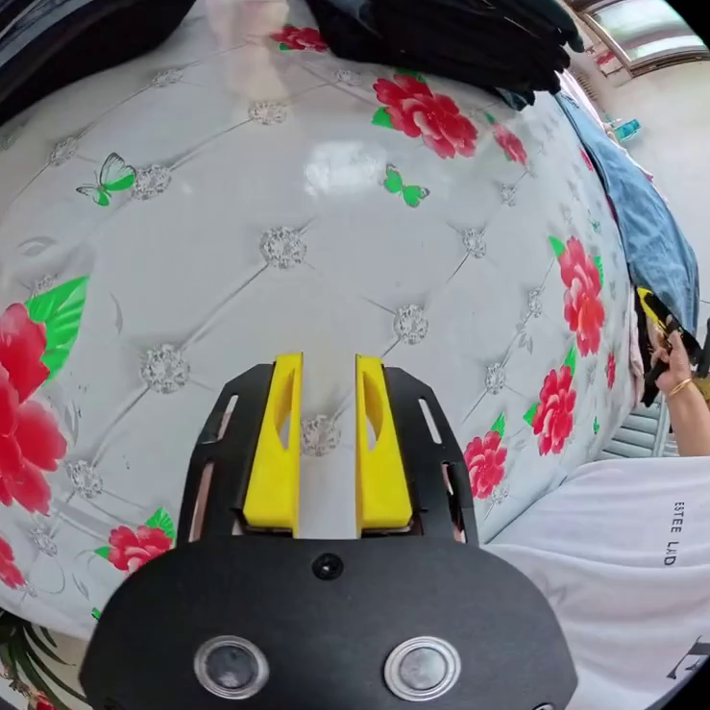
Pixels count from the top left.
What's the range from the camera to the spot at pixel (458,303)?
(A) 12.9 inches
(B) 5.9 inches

(A)

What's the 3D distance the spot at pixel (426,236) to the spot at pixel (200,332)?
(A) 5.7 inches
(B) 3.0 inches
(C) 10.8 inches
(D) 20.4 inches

(C)

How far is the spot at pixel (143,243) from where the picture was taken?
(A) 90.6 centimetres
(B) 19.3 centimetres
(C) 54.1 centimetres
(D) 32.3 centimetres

(B)

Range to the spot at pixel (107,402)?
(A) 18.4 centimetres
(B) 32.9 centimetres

(A)

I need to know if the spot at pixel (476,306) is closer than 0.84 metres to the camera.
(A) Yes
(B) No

(A)

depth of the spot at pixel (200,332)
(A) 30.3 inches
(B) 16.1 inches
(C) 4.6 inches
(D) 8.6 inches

(D)

